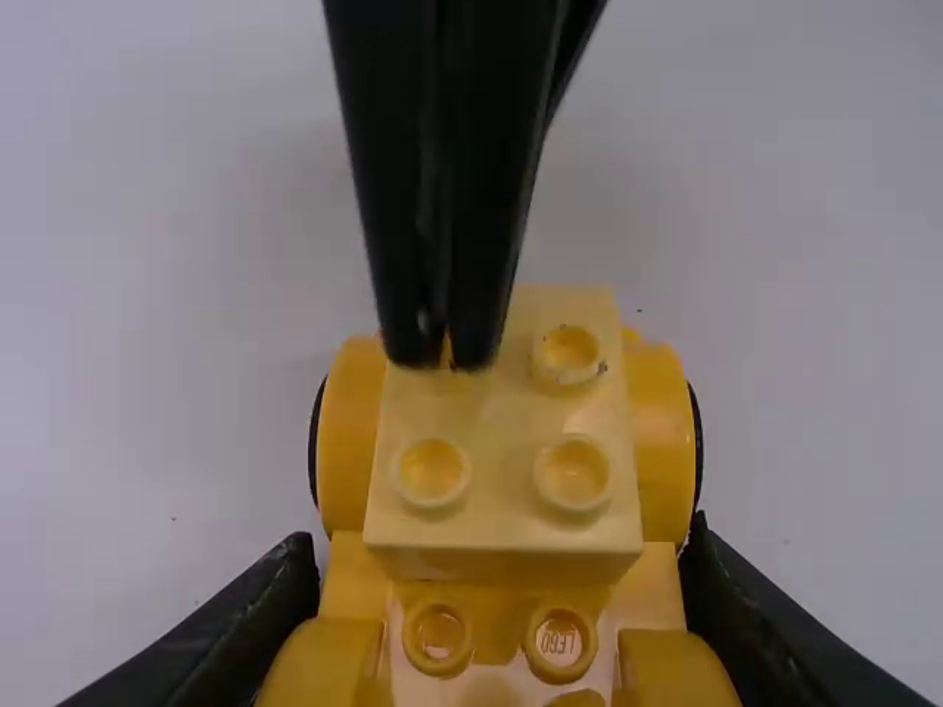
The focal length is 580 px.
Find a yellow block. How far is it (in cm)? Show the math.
Position in the image: (503, 479)
Edges: (377, 436), (629, 436)
Size in pixels = 629 - 377 = 252 px
Real size ≈ 3.2 cm
Depth = focal length * real size / size in pixels = 580 * 3.2 / 252 = 7.4 cm
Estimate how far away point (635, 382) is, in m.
0.086
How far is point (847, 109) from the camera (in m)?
0.177
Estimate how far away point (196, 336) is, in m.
0.132
